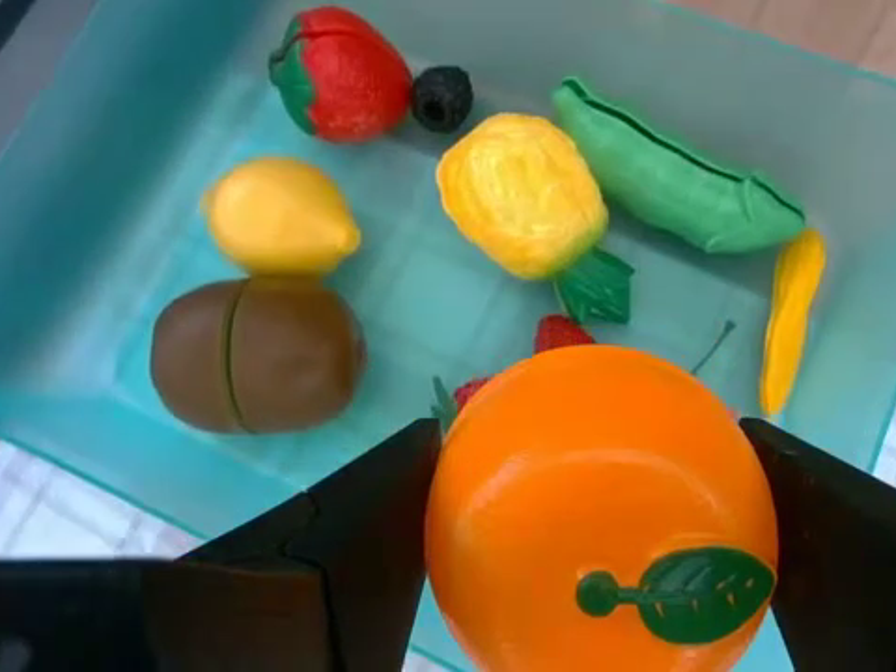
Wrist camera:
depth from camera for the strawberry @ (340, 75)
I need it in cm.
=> 20.3 centimetres
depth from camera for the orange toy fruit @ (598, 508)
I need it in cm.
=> 6.9 centimetres
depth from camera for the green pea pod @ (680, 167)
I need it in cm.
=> 20.0 centimetres
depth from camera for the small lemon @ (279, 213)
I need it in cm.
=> 18.8 centimetres
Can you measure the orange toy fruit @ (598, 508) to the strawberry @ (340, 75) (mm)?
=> 188 millimetres
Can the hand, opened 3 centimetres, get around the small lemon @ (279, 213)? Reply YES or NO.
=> NO
